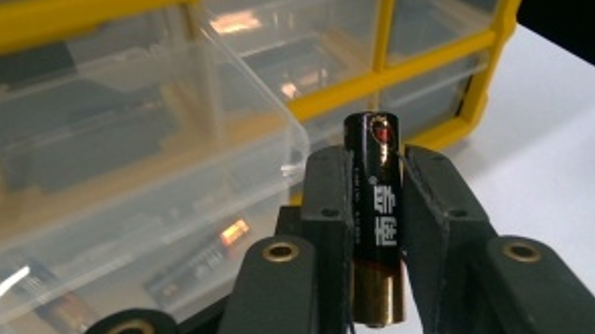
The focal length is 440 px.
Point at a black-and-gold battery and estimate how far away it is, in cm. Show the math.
Position in the image: (371, 128)
Endpoints: (370, 112), (380, 326)
Size in the image = sqrt((380 - 370)**2 + (326 - 112)**2) = 214 px
True size ~ 4.4 cm
Depth = focal length * true size / size in the image = 440 * 4.4 / 214 = 9.0 cm
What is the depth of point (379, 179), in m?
0.095
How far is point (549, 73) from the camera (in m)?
0.525
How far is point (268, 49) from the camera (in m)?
0.238
